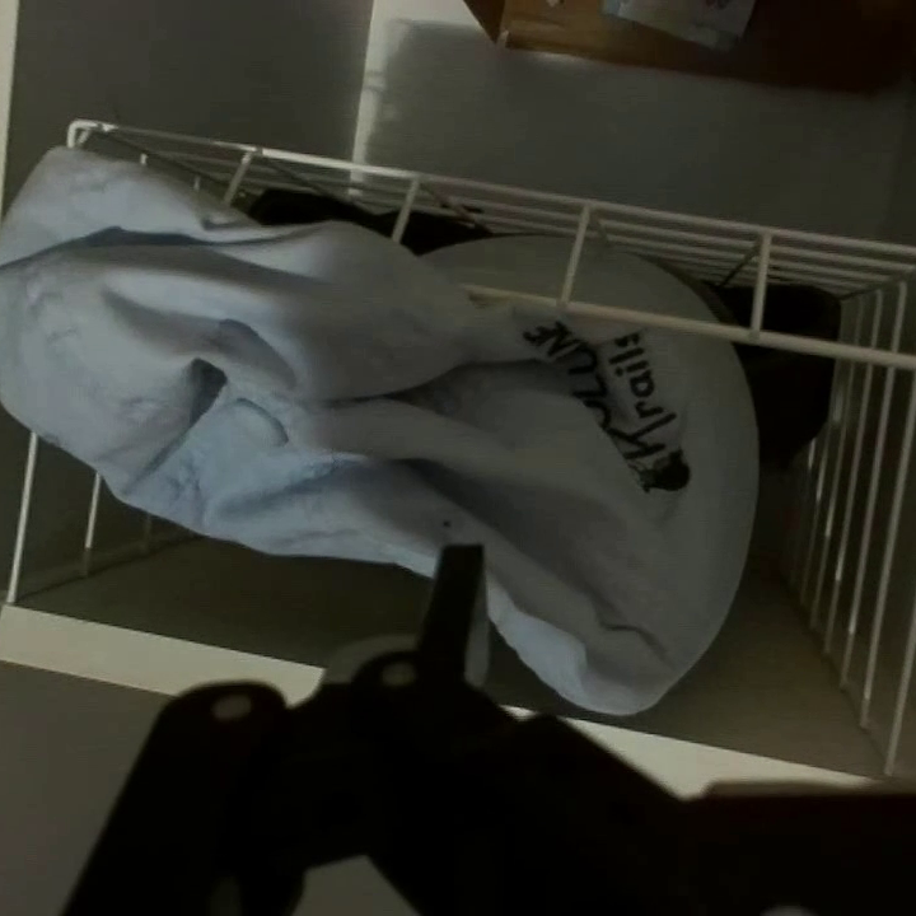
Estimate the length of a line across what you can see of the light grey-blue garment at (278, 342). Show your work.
Real span: about 22.1 cm
Opposite edges: (6, 221), (744, 549)
Span in the image = sqrt((744 - 6)^2 + (549 - 221)^2) = 808 px
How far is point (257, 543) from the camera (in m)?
0.257
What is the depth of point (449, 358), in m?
0.232
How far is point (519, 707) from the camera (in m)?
0.290
